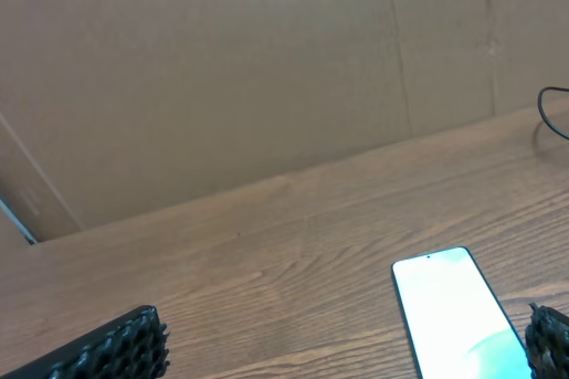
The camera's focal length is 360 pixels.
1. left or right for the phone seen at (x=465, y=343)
right
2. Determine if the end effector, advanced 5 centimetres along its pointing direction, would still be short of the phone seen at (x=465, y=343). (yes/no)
yes
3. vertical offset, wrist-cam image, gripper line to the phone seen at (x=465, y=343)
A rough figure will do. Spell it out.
fourteen centimetres down
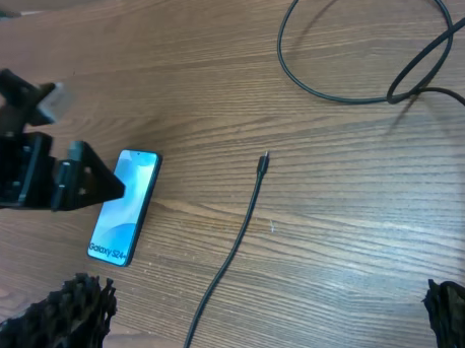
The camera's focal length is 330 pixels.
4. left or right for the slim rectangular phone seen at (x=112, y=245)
left
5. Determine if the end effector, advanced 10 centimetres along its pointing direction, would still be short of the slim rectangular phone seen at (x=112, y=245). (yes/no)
yes
